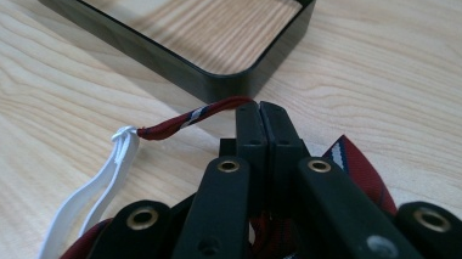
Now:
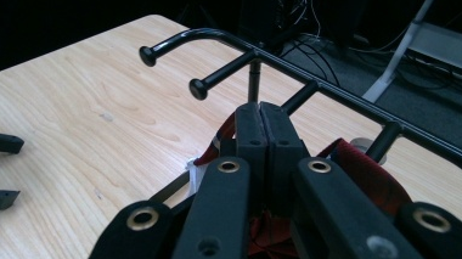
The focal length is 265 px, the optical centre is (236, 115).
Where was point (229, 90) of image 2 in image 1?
out of view
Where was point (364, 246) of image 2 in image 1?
on the gripper
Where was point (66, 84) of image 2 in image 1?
out of view
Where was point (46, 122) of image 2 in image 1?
out of view
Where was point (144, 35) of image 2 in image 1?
out of view
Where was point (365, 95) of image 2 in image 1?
out of view
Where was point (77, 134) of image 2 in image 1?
out of view
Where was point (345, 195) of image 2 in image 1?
on the gripper
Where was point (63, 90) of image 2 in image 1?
out of view
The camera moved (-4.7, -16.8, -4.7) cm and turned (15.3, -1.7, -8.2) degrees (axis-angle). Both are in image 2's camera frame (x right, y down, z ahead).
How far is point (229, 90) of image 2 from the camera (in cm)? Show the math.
In image 1: out of view, so can't triangulate
Depth by eye: about 43.8 cm
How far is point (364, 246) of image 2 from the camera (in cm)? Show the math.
In image 1: it moves with the camera, so can't triangulate
Depth by eye: about 4.7 cm
